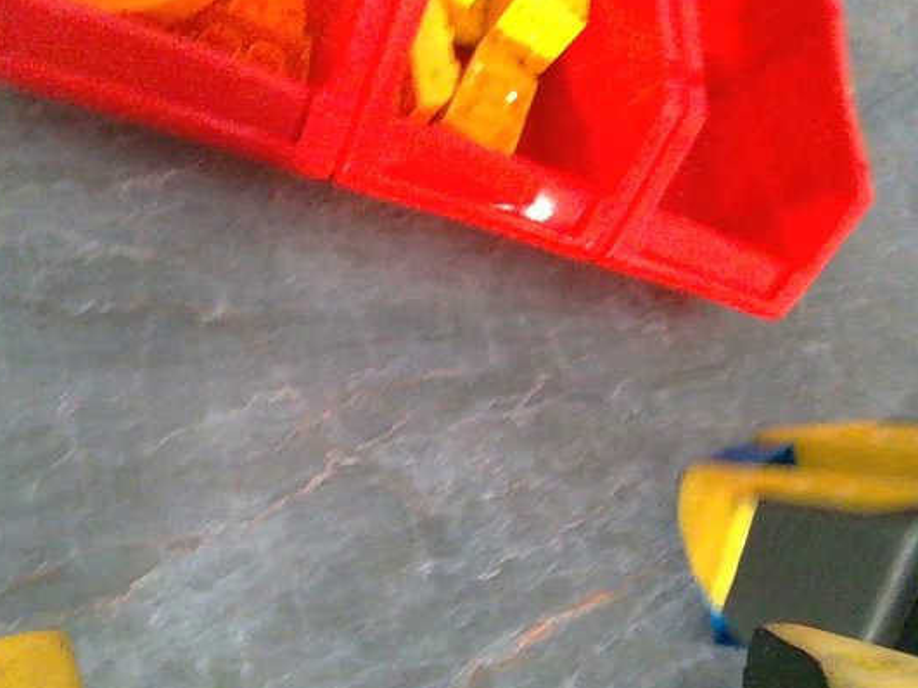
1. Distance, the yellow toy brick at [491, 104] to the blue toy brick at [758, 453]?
About 7.0 in
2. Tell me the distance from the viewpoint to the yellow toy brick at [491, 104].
About 11.2 in
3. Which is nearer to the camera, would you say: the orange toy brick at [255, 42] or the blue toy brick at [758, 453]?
The blue toy brick
